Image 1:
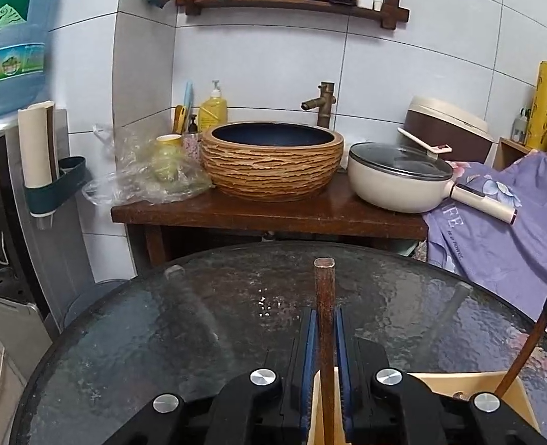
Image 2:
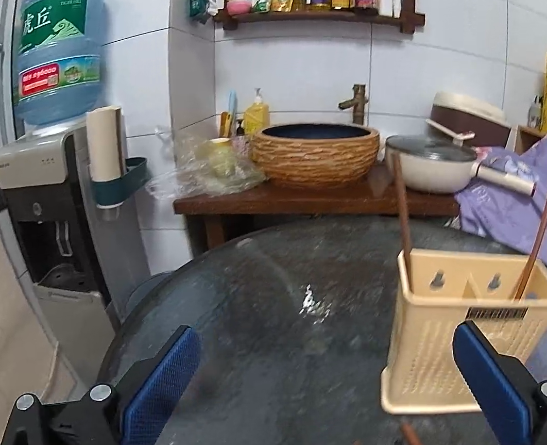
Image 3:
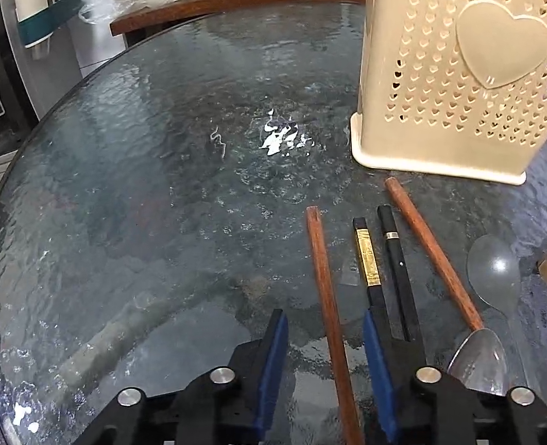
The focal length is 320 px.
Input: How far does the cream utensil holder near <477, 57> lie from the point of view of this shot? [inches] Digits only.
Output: 4.7
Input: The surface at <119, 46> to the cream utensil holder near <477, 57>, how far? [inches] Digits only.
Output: 34.5
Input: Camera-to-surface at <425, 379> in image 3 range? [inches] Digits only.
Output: 2.7
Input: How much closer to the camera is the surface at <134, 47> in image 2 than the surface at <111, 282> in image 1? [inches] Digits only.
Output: 4.8
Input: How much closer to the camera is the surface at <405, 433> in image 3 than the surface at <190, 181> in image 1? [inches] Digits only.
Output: 28.3
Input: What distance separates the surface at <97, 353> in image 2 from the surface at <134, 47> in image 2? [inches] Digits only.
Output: 36.6
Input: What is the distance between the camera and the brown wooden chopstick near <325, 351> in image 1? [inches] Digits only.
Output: 4.9
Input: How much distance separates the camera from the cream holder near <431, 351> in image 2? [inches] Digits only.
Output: 8.5
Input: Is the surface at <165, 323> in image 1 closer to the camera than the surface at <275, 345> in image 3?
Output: no
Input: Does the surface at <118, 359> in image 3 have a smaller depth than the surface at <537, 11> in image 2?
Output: yes
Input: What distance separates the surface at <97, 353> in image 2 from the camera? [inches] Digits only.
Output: 34.0
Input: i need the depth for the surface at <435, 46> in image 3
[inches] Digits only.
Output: 4.8
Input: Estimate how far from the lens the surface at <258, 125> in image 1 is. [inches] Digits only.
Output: 38.7
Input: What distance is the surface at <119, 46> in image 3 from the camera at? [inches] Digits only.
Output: 27.2
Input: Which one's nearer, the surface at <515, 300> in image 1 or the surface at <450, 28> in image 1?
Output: surface at <515, 300> in image 1
